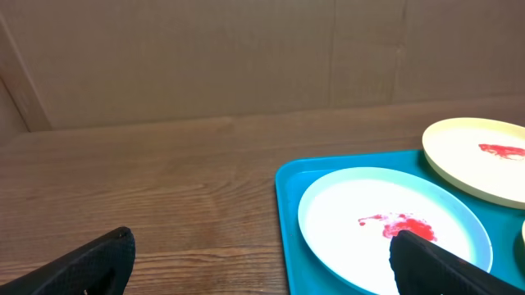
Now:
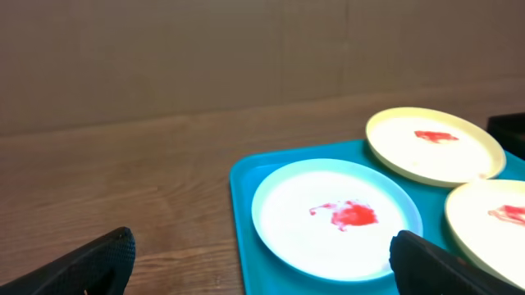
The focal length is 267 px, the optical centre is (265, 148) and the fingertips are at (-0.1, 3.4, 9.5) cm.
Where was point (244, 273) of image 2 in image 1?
[289, 278]
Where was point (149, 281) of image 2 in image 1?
[194, 275]
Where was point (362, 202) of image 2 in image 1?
[418, 217]
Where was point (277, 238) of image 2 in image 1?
[323, 246]
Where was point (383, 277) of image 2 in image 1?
out of view
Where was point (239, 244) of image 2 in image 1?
[285, 248]
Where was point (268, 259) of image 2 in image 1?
[315, 267]
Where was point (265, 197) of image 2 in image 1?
[310, 202]
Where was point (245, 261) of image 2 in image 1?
[290, 266]
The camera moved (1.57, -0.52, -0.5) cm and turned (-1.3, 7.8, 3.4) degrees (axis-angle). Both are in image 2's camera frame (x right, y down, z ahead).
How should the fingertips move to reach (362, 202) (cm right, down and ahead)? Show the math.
Same point in image 1: (418, 217)
Lens distortion: small
Without the rotation = (418, 217) rotated by (1.3, -7.8, -3.4) degrees = (376, 199)
Parallax in x = 376 − 362 = 14 px
Pixels from centre = 376 − 265 = 111 px
Depth = (focal length × move right − pixels from centre × move ahead) ÷ parallax = (267 × 1.57 − 111 × (-0.5)) ÷ 14 = (419.19 − (-55.5)) ÷ 14 = 474.69 ÷ 14 = 33.9 cm
Right of the camera = (x − centre x) × depth ÷ focal length = (362 − 265) × 33.9 ÷ 267 = 12.3 cm
Down from the camera = (y − centre y) × depth ÷ focal length = (202 − 148) × 33.9 ÷ 267 = 6.9 cm
From the fingertips = (right, down, depth) − fingertips = (12.3, 6.9, 33.9) − (-0.1, 3.4, 9.5) = (12.4, 3.5, 24.4) cm
Between the fingers? no
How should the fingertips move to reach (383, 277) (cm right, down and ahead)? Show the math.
Same point in image 1: out of view, so can't triangulate
Estimated depth ≈ 24.7 cm
Right of the camera ≈ 11.0 cm
Down from the camera ≈ 12.1 cm
From the fingertips = (right, down, depth) − fingertips = (11.0, 12.1, 24.7) − (-0.1, 3.4, 9.5) = (11.1, 8.7, 15.2) cm
Between the fingers? no
